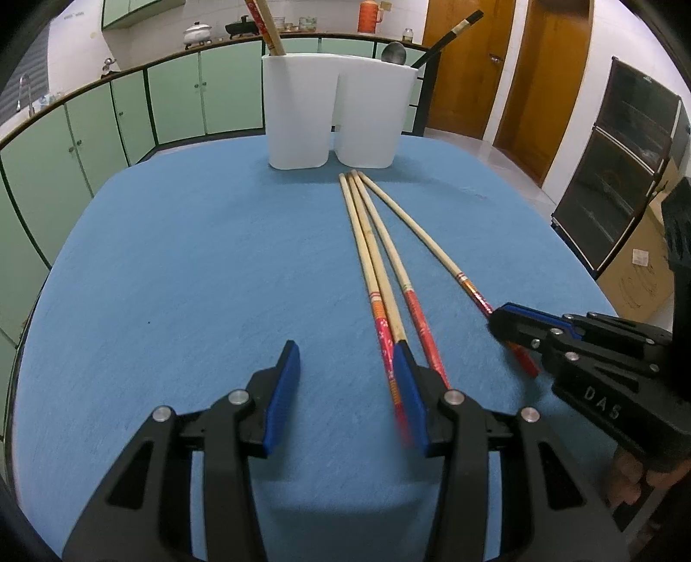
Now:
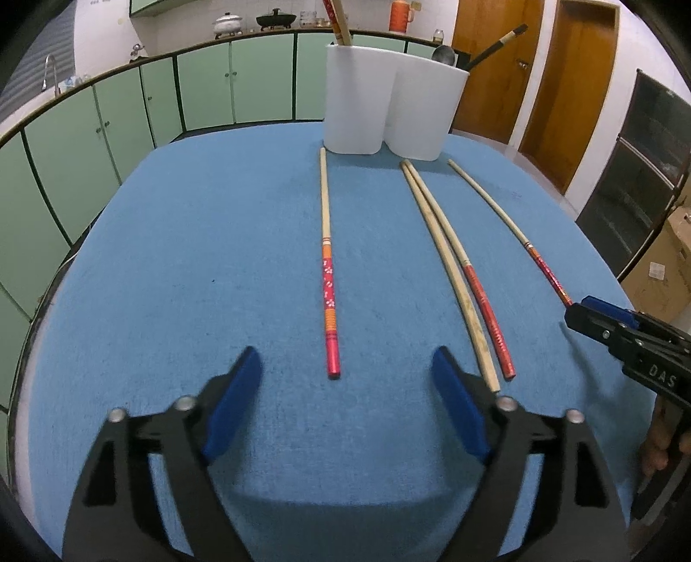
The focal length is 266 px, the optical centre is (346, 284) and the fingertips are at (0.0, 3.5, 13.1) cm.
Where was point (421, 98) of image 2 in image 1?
[367, 102]
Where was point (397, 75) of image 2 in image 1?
[340, 79]
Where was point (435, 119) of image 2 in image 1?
[385, 122]
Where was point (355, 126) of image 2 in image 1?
[297, 138]
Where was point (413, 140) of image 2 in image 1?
[363, 148]
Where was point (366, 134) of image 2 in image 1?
[310, 146]
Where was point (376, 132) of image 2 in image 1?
[321, 143]
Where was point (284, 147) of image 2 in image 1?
[230, 165]
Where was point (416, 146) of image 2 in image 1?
[367, 153]
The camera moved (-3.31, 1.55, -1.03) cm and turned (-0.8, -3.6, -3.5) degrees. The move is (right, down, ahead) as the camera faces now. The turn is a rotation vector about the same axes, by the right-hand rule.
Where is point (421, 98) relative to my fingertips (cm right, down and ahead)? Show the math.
Same point in image 1: (367, 102)
Lens distortion: too large to triangulate
Estimated depth ≈ 21.9 cm
Right of the camera ≈ 7.8 cm
Down from the camera ≈ -19.2 cm
From the fingertips = (right, down, depth) - fingertips = (7.8, -19.2, 21.9) - (0.0, 3.5, 13.1) = (7.8, -22.7, 8.8) cm
Between the fingers? no
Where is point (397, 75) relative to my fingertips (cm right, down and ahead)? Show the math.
Same point in image 1: (340, 79)
Lens distortion: too large to triangulate
Estimated depth ≈ 19.8 cm
Right of the camera ≈ 5.0 cm
Down from the camera ≈ -20.6 cm
From the fingertips = (right, down, depth) - fingertips = (5.0, -20.6, 19.8) - (0.0, 3.5, 13.1) = (5.0, -24.1, 6.7) cm
Between the fingers? no
